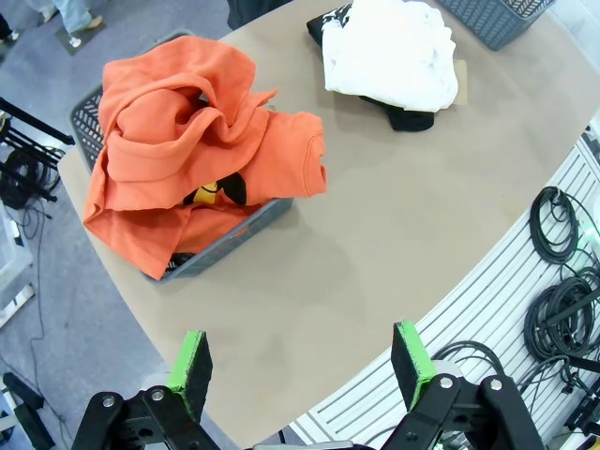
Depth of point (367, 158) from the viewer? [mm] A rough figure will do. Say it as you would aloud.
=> Five hundred twenty-one millimetres.
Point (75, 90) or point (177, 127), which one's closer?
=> Point (177, 127).
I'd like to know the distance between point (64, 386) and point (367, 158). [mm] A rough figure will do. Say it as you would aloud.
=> One thousand six hundred ninety-five millimetres.
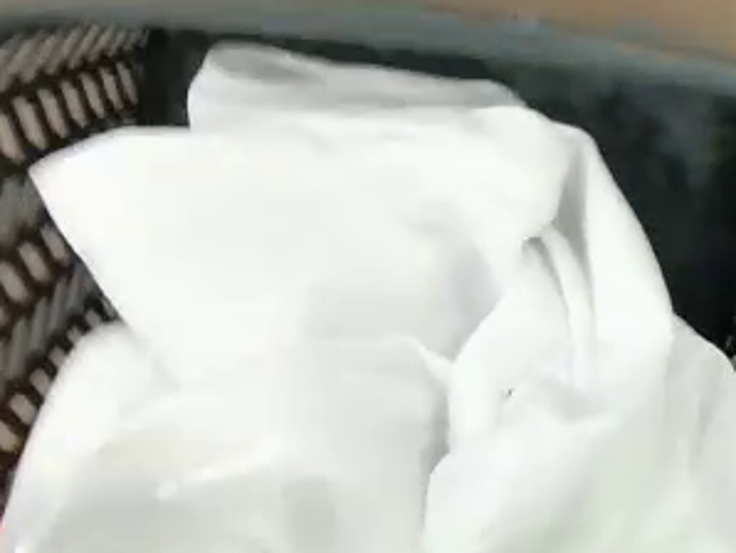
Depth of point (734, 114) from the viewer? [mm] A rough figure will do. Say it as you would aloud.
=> Two hundred sixty-two millimetres.
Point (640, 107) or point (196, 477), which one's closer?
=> Point (196, 477).
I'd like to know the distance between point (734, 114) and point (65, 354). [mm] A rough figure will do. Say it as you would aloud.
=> Two hundred twelve millimetres.
